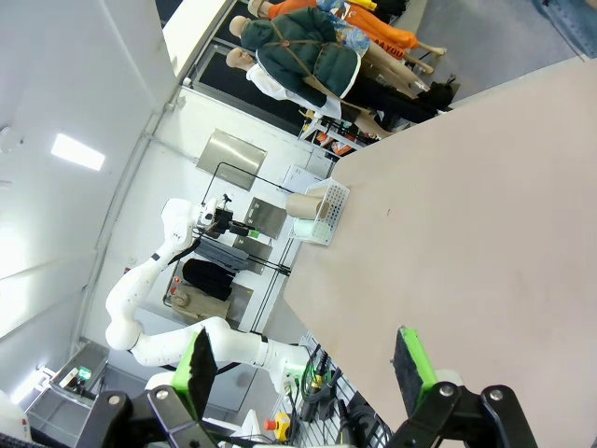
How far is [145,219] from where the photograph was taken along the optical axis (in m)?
4.19

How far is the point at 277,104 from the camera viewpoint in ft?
14.59

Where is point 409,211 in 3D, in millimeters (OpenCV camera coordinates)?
(227, -50, 670)

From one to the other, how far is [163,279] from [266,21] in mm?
3457

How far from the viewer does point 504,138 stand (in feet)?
1.50

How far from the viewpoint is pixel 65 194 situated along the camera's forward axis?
8.297 ft

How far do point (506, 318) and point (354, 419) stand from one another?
0.54m

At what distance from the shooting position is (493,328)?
0.36 metres

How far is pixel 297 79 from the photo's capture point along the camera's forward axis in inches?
80.95

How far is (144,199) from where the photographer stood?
4.17 m

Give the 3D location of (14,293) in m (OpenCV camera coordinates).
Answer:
(-2.437, 0.493, 2.107)

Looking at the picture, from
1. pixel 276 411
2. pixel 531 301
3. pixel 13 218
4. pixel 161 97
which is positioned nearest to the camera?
pixel 531 301

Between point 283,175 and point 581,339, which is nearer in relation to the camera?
point 581,339

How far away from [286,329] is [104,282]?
8.642 feet

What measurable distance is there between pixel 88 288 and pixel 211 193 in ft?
7.14

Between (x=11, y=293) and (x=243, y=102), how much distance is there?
144.84 inches

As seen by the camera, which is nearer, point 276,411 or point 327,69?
point 276,411

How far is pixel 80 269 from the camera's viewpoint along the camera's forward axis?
3.60 meters

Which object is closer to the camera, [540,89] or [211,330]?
[540,89]

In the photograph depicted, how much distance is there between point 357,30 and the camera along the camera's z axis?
2122mm

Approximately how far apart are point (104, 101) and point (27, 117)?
1.04 m

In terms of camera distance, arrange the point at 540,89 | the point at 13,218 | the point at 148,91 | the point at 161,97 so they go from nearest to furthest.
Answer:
the point at 540,89 < the point at 13,218 < the point at 148,91 < the point at 161,97

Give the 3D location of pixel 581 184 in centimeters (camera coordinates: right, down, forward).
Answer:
(33.4, -6.1, 29.6)
